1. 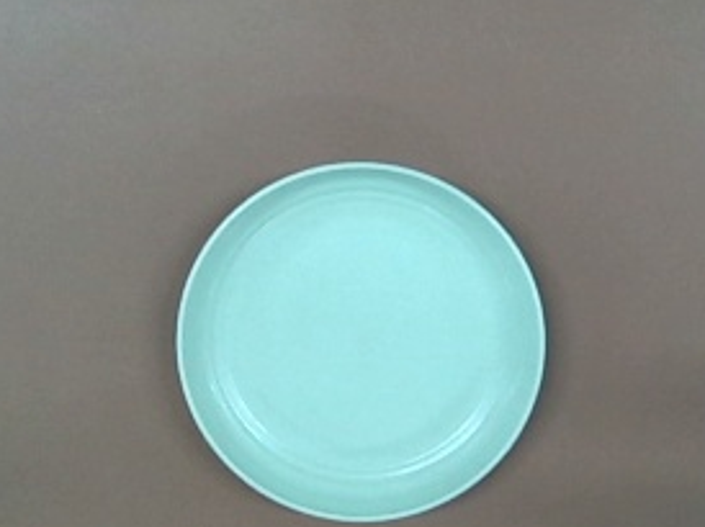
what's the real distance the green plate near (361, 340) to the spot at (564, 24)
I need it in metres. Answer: approximately 0.205 metres
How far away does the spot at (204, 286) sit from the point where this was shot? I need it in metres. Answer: approximately 0.543 metres
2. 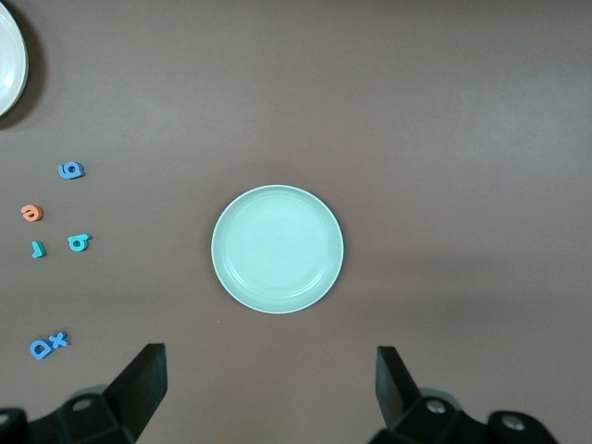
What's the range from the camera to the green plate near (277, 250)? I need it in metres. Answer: approximately 0.560 metres
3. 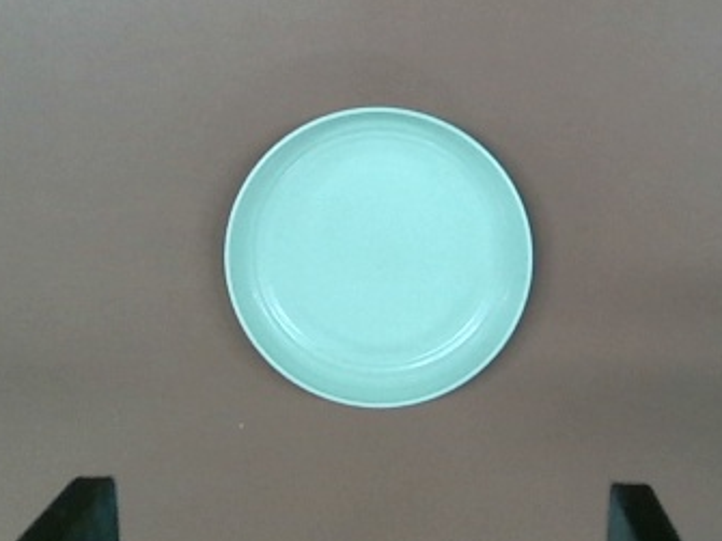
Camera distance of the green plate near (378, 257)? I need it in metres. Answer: approximately 0.562 metres
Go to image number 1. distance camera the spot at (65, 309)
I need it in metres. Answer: approximately 0.571 metres
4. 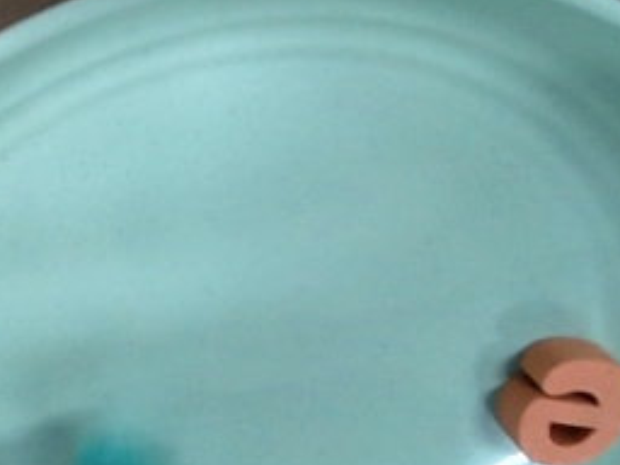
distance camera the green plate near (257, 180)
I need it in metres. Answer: approximately 0.154 metres
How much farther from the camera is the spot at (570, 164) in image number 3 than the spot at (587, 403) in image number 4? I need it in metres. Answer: 0.353 metres
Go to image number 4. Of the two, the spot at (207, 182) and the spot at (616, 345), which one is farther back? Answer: the spot at (616, 345)
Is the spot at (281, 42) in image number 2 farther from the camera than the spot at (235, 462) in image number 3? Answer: no
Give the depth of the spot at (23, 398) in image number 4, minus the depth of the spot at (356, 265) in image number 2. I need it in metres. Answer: -0.407 metres
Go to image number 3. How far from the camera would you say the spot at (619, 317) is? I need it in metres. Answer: approximately 0.562 metres
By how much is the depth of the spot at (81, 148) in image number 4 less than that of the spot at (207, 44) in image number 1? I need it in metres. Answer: 0.405 metres
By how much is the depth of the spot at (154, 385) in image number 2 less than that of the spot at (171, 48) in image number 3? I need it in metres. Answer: 0.409 metres
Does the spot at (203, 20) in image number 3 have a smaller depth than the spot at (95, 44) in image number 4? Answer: no
